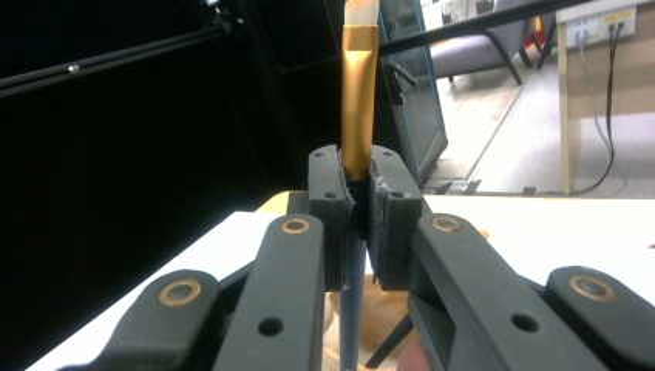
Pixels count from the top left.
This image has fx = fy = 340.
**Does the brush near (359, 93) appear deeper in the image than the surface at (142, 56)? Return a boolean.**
False

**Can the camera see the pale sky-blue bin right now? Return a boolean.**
False

